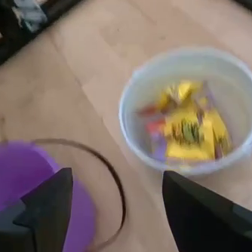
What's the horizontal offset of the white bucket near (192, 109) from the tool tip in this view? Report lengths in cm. Right by 9.7 cm.
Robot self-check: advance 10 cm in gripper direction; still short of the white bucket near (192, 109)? Yep.
